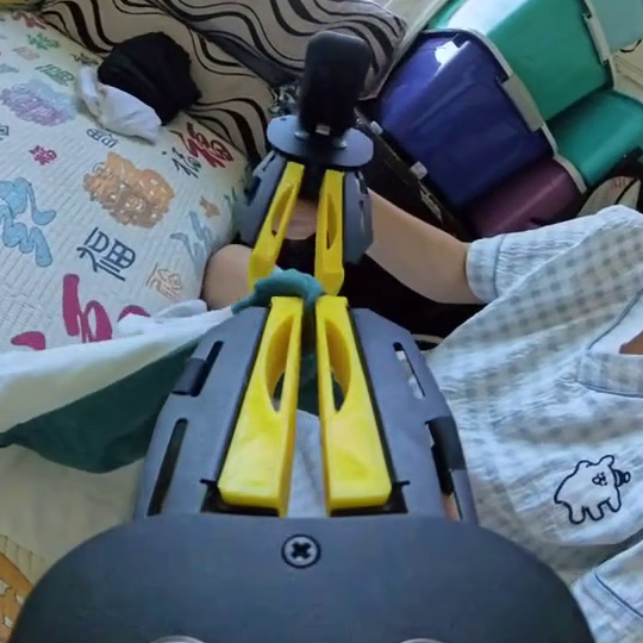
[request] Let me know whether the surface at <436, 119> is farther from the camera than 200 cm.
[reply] no
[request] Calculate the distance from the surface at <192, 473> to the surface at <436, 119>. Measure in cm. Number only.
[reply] 95.1
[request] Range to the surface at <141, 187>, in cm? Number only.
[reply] 62.4
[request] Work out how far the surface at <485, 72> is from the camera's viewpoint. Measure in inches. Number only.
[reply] 24.7
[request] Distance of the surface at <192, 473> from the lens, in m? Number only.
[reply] 0.066
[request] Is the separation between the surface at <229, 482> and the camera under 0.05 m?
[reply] no
